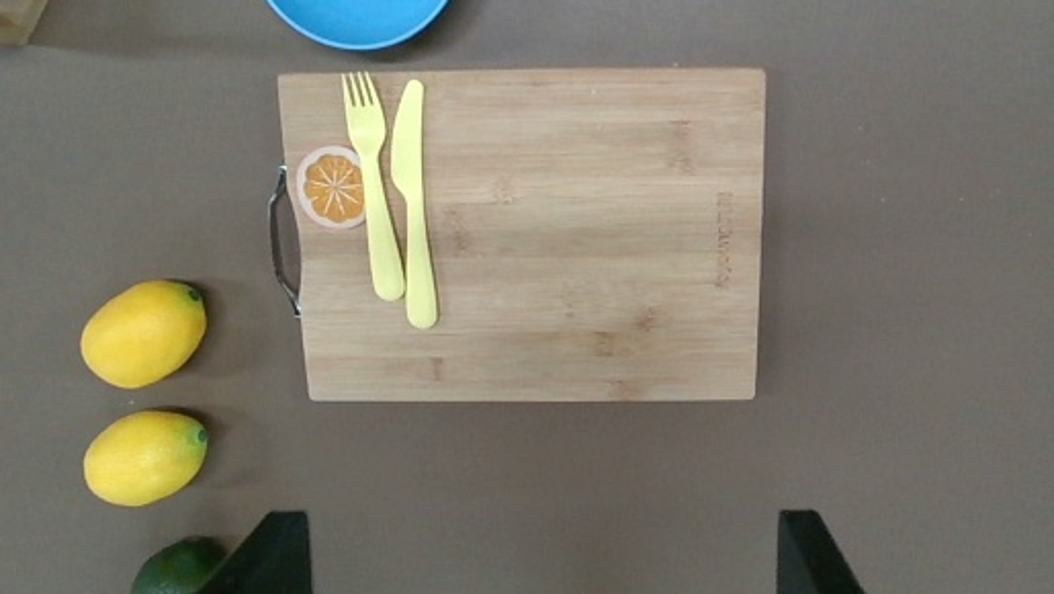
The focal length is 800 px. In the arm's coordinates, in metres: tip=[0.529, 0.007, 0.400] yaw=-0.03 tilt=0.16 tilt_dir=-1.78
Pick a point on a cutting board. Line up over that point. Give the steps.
Cutting board: at (596, 193)
Where the gripper would land: (596, 176)
Error right in the image ≈ 0.000 m
Error up in the image ≈ -0.012 m
Image right, in the arm's axes = (cos(yaw), sin(yaw)) = (cos(-0.03), sin(-0.03)) = (1.000, -0.030)
Image up, in the arm's axes = (-sin(yaw), cos(yaw)) = (0.030, 1.000)
Move = error right × image right + error up × image up = 0.000 × (1.000, -0.030) + (-0.012) × (0.030, 1.000) = (0.000, -0.012) m
Goal = tip + move = (0.529, 0.007) + (0.000, -0.012) = (0.529, -0.005) m
Length of the move = √(0.000² + (-0.012)²) = 0.012 m
Lined up before moving (within 0.02 m)? 0.012 < 0.02, so yes
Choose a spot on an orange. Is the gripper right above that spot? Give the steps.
Orange: at (328, 183)
Where the gripper would land: (596, 176)
Error right in the image ≈ -0.184 m
Error up in the image ≈ -0.001 m
Image right, in the arm's axes = (cos(yaw), sin(yaw)) = (cos(-0.03), sin(-0.03)) = (1.000, -0.030)
Image up, in the arm's axes = (-sin(yaw), cos(yaw)) = (0.030, 1.000)
Move = error right × image right + error up × image up = -0.184 × (1.000, -0.030) + (-0.001) × (0.030, 1.000) = (-0.184, 0.005) m
Goal = tip + move = (0.529, 0.007) + (-0.184, 0.005) = (0.345, 0.012) m
Length of the move = √((-0.184)² + 0.005²) = 0.184 m
Lined up (within 0.02 m)? 0.184 ≥ 0.02, so no
